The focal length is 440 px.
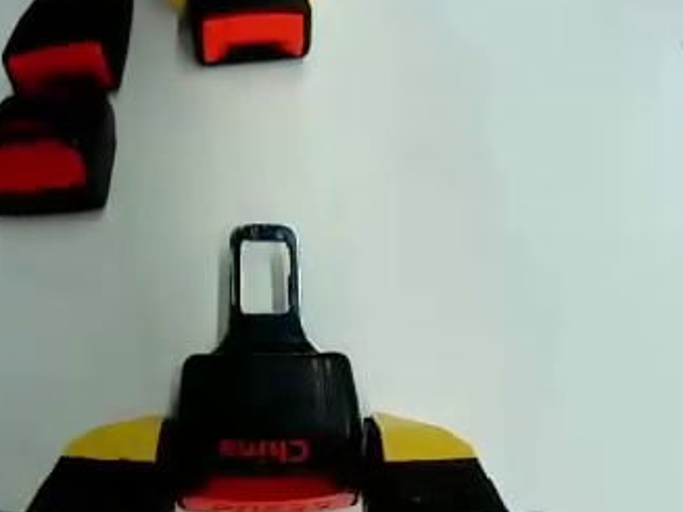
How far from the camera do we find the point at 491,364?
0.154m

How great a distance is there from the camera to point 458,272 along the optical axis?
165 mm

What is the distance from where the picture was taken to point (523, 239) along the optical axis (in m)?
0.178

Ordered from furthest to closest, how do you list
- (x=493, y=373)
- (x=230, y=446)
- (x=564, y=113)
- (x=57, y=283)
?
(x=564, y=113)
(x=493, y=373)
(x=57, y=283)
(x=230, y=446)

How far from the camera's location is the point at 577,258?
0.597 ft

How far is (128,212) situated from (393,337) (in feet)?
0.345

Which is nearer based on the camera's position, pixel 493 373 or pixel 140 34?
pixel 493 373

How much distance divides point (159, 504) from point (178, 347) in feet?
0.220

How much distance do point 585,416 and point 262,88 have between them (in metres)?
0.196

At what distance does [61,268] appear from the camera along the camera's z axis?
0.134m

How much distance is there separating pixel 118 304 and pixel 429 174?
0.131 metres

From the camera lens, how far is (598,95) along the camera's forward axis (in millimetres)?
239

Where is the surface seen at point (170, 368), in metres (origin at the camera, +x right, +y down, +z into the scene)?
(-0.053, 0.037, 0.130)

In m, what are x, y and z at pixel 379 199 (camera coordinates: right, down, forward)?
(0.015, -0.022, 0.171)

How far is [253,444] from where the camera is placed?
109 millimetres

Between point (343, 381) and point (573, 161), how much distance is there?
16.8cm

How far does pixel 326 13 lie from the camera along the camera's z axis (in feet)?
0.696

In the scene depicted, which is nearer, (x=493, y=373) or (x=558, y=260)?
(x=493, y=373)

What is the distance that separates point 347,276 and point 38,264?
4.43 inches

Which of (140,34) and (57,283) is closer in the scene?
(57,283)

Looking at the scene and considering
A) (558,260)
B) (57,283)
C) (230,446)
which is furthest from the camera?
(558,260)

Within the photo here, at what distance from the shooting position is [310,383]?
12.2cm

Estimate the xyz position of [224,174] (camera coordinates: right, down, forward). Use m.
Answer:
(-0.044, -0.031, 0.162)
